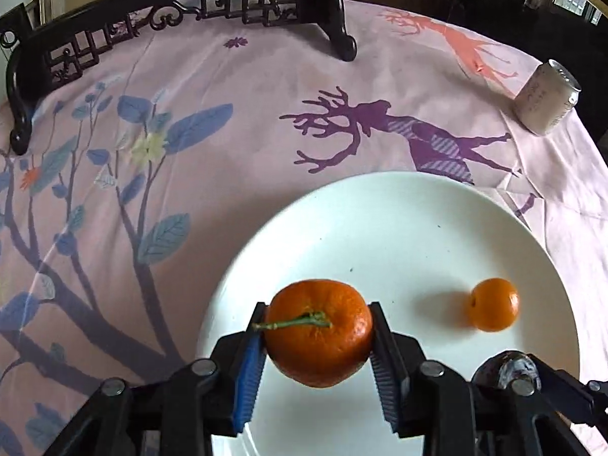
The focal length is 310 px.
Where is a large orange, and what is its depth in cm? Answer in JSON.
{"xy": [317, 328], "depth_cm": 9.5}
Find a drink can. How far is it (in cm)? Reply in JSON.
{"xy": [550, 93], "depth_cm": 25.7}
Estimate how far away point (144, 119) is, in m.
0.226
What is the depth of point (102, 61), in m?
0.258
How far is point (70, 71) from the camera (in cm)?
23.2
